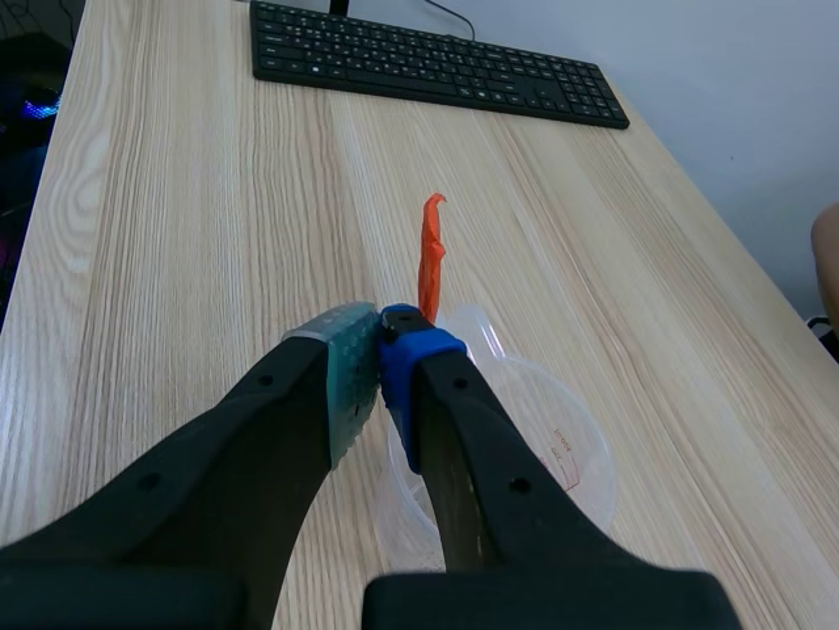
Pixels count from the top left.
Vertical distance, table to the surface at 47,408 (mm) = 0
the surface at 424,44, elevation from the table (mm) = 19
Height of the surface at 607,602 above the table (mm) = 216
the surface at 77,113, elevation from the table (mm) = 0
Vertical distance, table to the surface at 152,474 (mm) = 188
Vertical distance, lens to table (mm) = 259
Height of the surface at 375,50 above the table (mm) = 16
